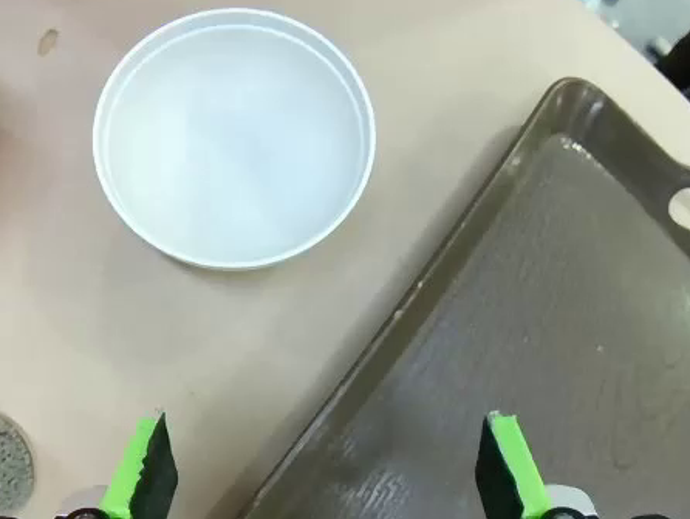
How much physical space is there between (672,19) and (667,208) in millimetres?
1650

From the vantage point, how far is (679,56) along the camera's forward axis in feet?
4.123

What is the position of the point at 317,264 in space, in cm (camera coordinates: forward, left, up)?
(26.1, 1.3, -0.2)

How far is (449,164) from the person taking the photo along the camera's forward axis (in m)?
0.283

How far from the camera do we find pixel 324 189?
24.5cm

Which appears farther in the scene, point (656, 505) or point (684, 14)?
point (684, 14)

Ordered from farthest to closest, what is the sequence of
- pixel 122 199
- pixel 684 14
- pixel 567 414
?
pixel 684 14 → pixel 567 414 → pixel 122 199

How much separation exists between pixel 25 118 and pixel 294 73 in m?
0.140

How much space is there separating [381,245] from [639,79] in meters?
0.215

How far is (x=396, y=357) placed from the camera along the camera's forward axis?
0.253 metres

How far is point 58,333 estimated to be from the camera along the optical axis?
23.3 cm

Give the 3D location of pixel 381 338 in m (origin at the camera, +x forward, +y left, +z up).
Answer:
(0.228, -0.015, -0.032)

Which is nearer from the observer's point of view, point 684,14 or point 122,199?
point 122,199

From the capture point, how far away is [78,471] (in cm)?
22.3

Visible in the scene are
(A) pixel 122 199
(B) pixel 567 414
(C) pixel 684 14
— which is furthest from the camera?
(C) pixel 684 14

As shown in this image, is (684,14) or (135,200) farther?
(684,14)

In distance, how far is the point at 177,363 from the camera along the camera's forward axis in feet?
0.790

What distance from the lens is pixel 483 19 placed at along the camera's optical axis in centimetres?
30.7

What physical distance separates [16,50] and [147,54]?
0.103 m

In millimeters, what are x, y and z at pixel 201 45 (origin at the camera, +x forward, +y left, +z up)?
(234, 63, 96)

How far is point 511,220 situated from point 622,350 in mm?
95

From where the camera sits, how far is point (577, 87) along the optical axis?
27.6 centimetres

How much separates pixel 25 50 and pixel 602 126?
12.59 inches
